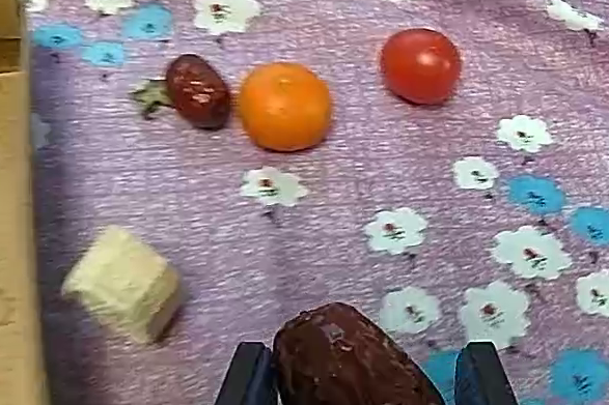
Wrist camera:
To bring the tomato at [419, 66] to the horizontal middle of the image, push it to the left.
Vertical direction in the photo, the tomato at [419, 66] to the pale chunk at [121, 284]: down.
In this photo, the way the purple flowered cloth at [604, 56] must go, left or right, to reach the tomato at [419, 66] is left.
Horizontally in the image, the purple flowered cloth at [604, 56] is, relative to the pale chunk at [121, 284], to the right.
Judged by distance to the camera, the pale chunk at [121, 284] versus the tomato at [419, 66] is closer.
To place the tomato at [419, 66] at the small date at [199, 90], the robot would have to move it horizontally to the left in the image.
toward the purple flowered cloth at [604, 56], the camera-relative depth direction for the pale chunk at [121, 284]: farther
